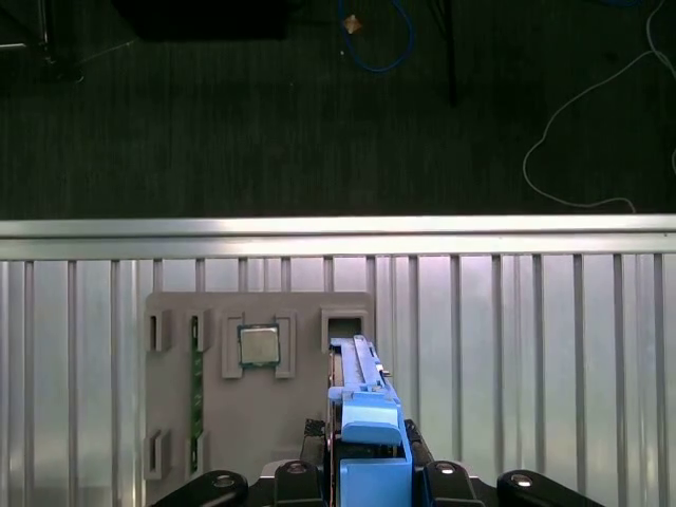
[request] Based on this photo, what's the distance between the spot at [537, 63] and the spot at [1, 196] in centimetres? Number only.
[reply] 162
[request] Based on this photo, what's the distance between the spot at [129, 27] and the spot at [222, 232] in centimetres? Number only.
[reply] 115
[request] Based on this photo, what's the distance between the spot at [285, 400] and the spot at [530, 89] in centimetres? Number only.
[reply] 125
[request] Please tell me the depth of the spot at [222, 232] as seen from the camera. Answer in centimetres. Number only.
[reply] 39
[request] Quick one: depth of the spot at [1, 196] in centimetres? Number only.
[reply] 119
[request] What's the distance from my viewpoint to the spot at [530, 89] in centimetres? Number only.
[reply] 125
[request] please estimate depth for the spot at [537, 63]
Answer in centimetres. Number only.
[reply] 125
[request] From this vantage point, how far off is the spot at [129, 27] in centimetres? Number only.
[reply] 120
